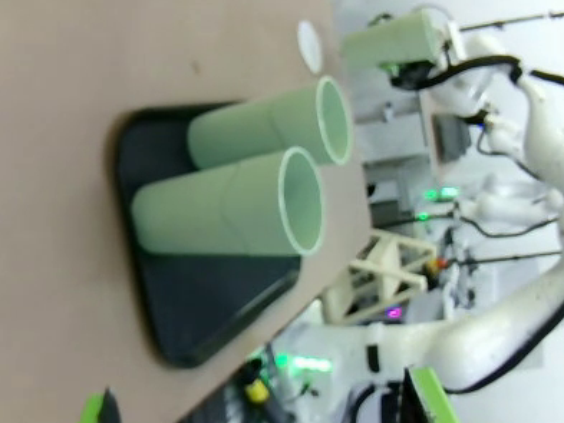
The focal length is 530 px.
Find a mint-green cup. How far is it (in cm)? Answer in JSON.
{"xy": [251, 207], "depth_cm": 39.4}
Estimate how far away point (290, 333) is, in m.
1.05
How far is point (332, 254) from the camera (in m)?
0.89
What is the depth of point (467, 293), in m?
2.58
